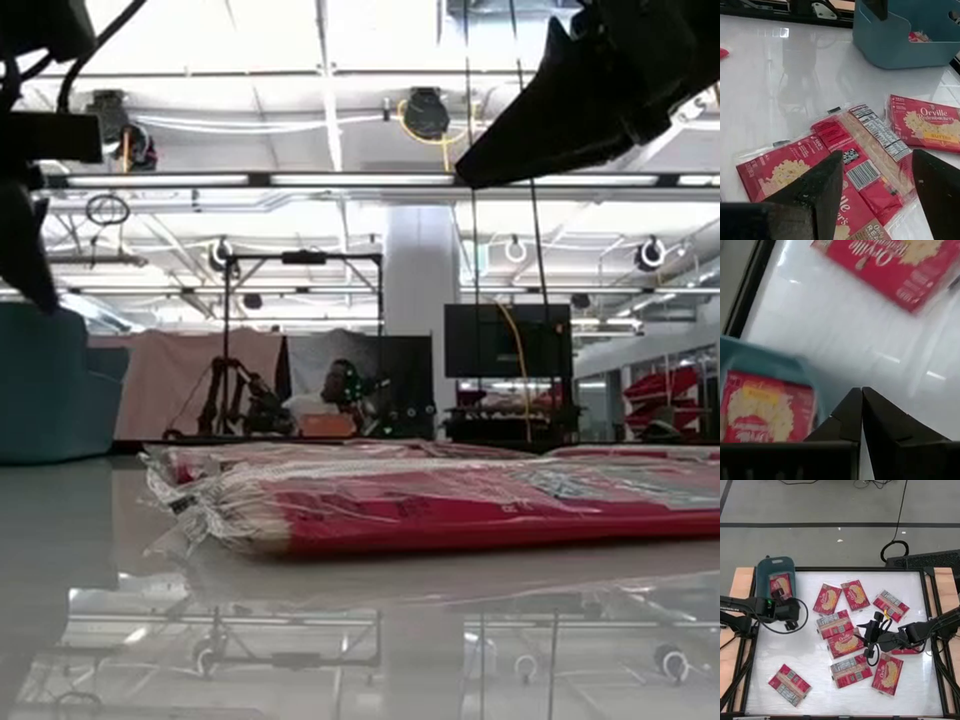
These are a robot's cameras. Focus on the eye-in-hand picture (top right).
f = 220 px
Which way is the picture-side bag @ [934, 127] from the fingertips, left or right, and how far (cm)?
For the picture-side bag @ [934, 127]: 11.9 centimetres right.
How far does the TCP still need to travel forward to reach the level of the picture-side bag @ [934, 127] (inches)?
I'd say 9.2 inches.
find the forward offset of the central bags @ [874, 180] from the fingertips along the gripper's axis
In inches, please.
5.0 inches from the fingertips.
